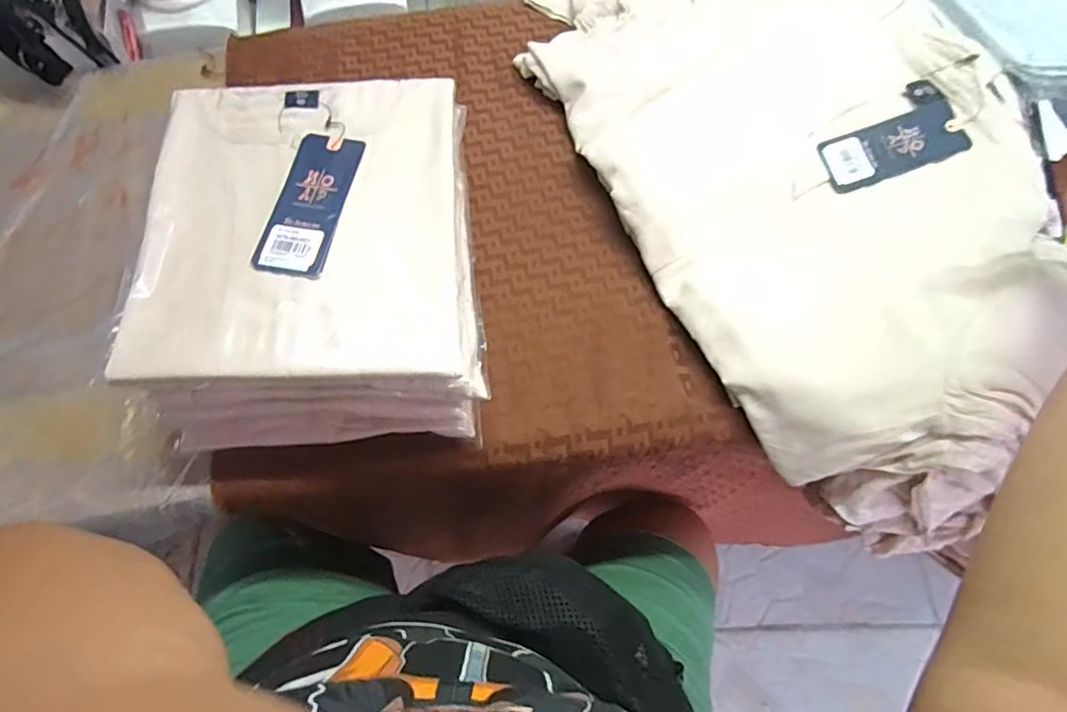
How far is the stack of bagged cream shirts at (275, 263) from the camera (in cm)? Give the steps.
Opposite edges: (105, 370), (485, 372)
Physical size ≈ 28.2 cm
Apparent size = sqrt((485 - 105)^2 + (372 - 370)^2) = 380 px
Focal length ≈ 560 px
Depth = focal length * physical size / apparent size = 560 * 28.2 / 380 = 41.6 cm
